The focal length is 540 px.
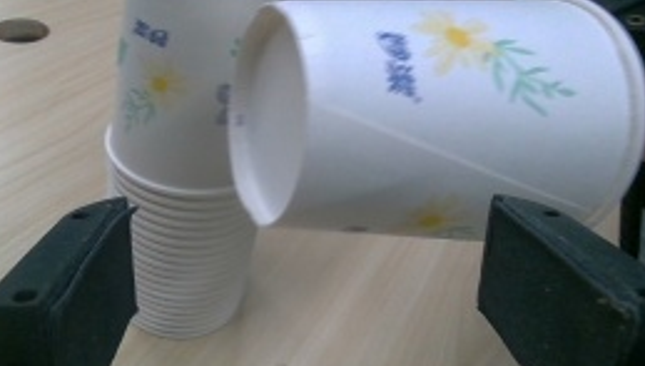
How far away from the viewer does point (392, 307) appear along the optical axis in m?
0.32

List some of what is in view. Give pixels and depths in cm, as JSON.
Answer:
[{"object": "cup", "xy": [451, 115], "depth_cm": 12.4}]

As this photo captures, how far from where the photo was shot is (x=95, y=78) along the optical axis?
16.89 inches

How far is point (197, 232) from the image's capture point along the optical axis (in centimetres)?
22.1

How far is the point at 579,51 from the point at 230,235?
151mm

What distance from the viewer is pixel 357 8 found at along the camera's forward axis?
0.13 meters

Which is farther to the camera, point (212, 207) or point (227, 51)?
point (212, 207)

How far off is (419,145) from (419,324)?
214 millimetres

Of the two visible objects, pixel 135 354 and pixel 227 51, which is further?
pixel 135 354

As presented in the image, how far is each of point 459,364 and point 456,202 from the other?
0.20 meters

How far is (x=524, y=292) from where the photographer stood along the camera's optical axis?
0.09m

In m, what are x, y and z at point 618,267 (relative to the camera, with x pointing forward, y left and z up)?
(0.076, -0.039, -0.011)

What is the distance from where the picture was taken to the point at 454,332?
31.9 cm

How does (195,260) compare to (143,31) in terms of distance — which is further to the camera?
(195,260)

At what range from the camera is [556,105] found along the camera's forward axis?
0.427ft

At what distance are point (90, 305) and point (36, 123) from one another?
1.135ft

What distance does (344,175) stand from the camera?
0.12 meters

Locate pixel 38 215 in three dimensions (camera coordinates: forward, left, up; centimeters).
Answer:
(30.7, 17.1, -1.9)
